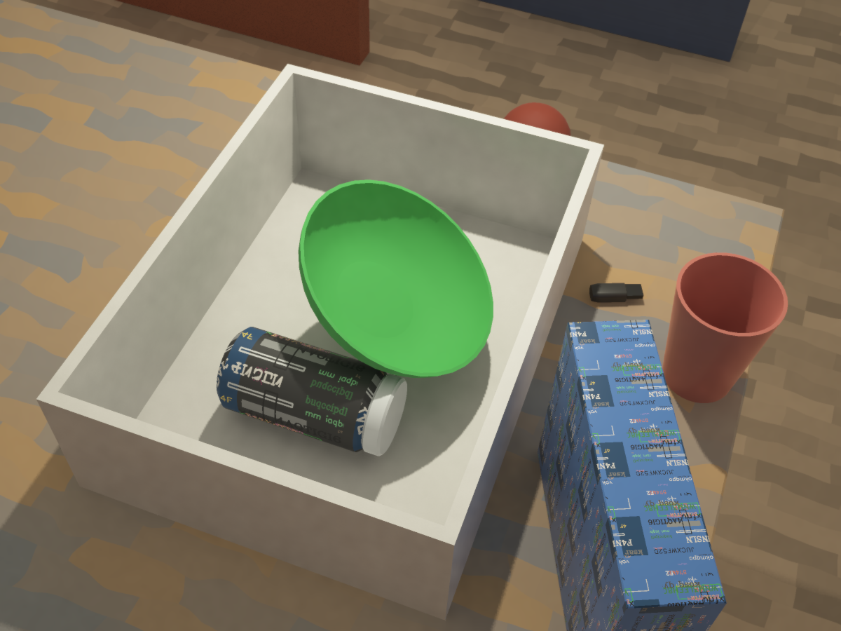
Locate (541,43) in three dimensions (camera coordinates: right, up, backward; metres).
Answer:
(0.300, 0.675, -2.406)

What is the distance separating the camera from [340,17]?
224.0cm

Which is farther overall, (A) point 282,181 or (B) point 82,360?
(A) point 282,181

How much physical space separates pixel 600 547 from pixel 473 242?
405 millimetres

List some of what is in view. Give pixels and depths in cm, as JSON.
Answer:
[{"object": "jar", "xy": [311, 391], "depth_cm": 73.3}, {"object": "box", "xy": [623, 489], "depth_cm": 57.2}]

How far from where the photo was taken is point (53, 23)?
1128 mm

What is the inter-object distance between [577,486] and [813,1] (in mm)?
2331

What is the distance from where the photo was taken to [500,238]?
92.7 centimetres

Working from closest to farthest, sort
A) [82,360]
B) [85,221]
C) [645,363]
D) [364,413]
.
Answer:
1. [645,363]
2. [82,360]
3. [364,413]
4. [85,221]

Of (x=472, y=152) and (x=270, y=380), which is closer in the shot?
(x=270, y=380)

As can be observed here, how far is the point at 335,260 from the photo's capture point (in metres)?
0.798

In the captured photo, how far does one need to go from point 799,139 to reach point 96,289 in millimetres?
1798

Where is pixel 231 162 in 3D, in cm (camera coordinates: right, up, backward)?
(-16.0, 12.9, -82.0)

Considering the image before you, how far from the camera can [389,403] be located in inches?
28.64

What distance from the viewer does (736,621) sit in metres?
1.486

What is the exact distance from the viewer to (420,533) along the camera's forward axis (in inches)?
23.78

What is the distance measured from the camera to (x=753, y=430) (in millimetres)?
1705

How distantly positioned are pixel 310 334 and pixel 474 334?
0.484 feet
